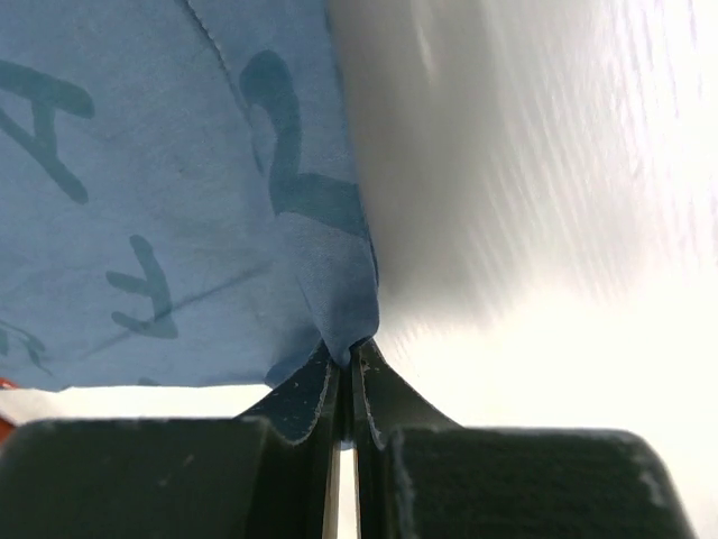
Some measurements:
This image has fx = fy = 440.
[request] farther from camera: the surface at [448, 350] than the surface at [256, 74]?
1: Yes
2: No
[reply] 1: Yes
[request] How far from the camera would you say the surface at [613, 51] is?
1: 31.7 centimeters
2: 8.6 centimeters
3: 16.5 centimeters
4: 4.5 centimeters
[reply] 2: 8.6 centimeters
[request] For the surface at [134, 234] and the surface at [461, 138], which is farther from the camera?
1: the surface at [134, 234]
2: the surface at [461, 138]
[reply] 1: the surface at [134, 234]
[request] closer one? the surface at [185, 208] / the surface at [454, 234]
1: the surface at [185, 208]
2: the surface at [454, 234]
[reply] 2: the surface at [454, 234]
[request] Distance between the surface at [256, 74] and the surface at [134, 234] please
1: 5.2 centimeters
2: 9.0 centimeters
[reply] 2: 9.0 centimeters
